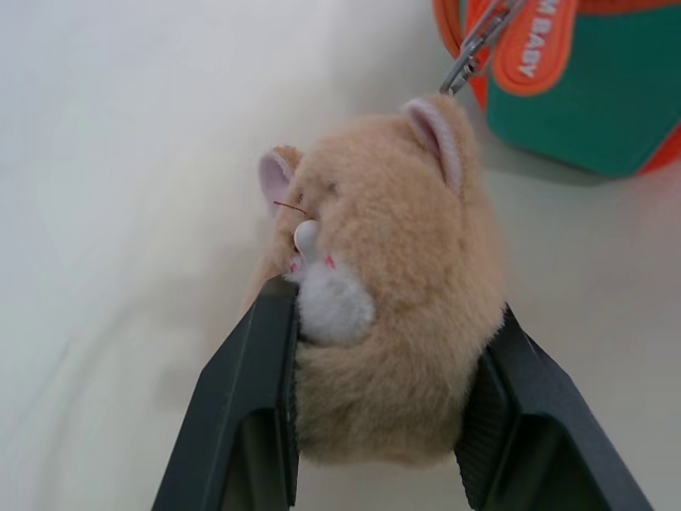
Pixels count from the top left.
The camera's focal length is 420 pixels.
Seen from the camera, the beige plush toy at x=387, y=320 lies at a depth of 6.8 cm.
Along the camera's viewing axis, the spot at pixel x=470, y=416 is 6.7 cm out.
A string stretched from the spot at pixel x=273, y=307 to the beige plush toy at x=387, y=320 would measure 2.0 cm.
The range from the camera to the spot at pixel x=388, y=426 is 6.7 cm.
